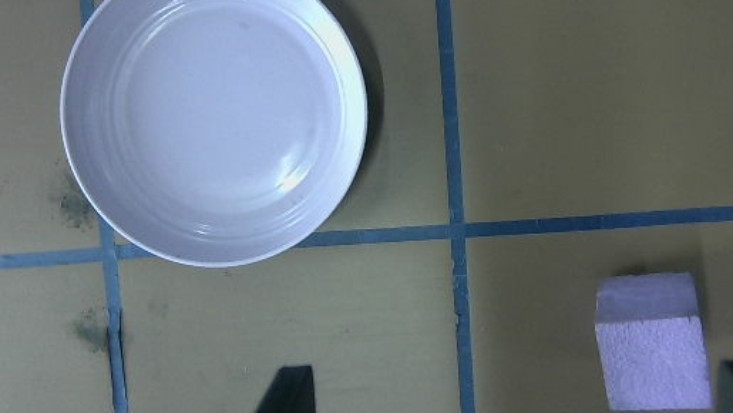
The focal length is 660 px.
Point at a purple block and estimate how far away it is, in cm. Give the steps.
Location: (646, 316)
Edges: (644, 275), (658, 409)
Apparent span = sqrt((658 - 644)^2 + (409 - 275)^2) = 135 px
True span ≈ 8.3 cm
Depth = focal length * true span / apparent span = 660 * 8.3 / 135 = 40.6 cm
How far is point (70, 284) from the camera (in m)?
0.452
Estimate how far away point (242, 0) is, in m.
0.435
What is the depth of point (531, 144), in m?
0.442
